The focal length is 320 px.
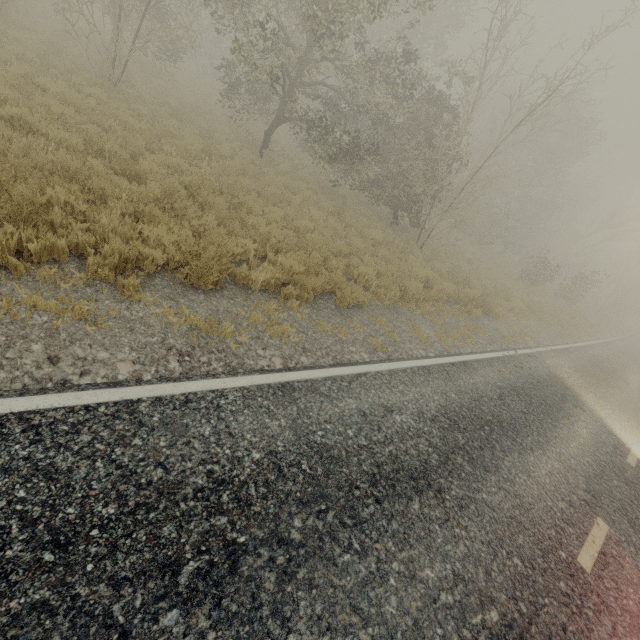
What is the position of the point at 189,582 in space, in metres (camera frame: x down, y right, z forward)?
(1.86, -0.92, 2.27)

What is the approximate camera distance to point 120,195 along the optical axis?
247 inches

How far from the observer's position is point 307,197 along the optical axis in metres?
13.2

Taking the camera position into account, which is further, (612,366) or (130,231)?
(612,366)

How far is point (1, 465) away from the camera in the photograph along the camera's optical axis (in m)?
2.33

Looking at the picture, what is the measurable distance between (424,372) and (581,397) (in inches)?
263

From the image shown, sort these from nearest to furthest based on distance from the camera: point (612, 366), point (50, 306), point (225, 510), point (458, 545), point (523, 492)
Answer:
point (225, 510) < point (458, 545) < point (50, 306) < point (523, 492) < point (612, 366)

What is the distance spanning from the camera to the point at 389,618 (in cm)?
265

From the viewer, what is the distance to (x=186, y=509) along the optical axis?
103 inches

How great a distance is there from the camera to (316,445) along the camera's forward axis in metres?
3.74

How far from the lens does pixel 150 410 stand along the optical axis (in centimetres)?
319

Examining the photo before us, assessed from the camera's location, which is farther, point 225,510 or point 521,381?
point 521,381

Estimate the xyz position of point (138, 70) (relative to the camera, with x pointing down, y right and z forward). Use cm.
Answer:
(-1388, -1009, 1780)

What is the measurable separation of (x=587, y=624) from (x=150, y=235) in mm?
7495

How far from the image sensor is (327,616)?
97.2 inches

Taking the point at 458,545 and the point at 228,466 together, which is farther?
the point at 458,545

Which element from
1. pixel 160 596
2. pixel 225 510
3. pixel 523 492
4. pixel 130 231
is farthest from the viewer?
pixel 130 231

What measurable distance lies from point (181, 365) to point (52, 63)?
1372 cm

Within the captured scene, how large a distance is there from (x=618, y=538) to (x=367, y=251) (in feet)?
29.6

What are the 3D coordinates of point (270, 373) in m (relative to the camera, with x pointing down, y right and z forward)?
(0.74, -0.69, 4.43)

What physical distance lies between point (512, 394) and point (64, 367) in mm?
8360

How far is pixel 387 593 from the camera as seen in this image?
110 inches
